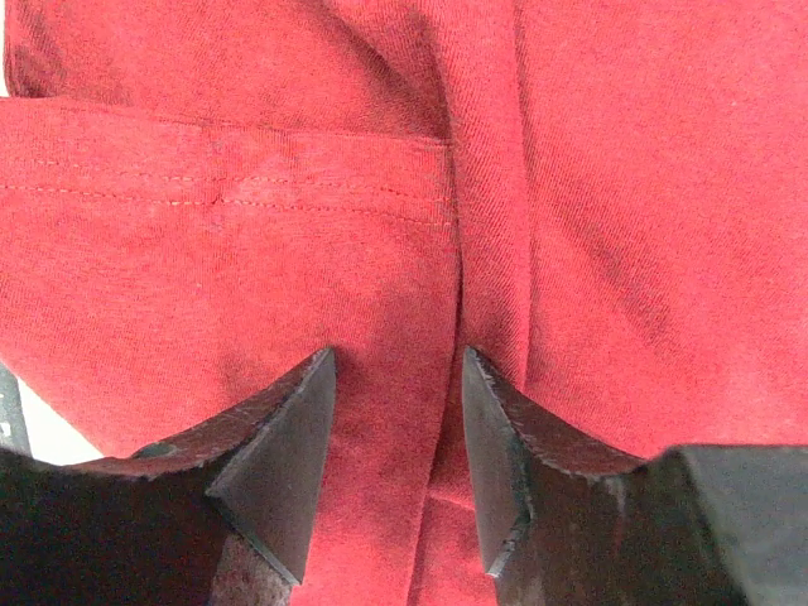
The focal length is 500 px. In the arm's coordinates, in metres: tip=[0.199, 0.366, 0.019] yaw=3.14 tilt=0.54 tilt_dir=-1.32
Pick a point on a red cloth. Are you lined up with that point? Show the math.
Red cloth: at (559, 186)
Where the gripper would land: (397, 360)
Offset right in the image ≈ 0.044 m
Offset up in the image ≈ 0.052 m
Image right, in the arm's axes = (cos(yaw), sin(yaw)) = (cos(3.14), sin(3.14)) = (-1.000, 0.002)
Image up, in the arm's axes = (-sin(yaw), cos(yaw)) = (-0.002, -1.000)
Move = offset right × image right + offset up × image up = 0.044 × (-1.000, 0.002) + 0.052 × (-0.002, -1.000) = (-0.044, -0.052) m
Goal = tip + move = (0.199, 0.366) + (-0.044, -0.052) = (0.155, 0.314) m
Distance to move = √((-0.044)² + (-0.052)²) = 0.068 m
Lined up (within 0.02 m)? 0.068 ≥ 0.02, so no
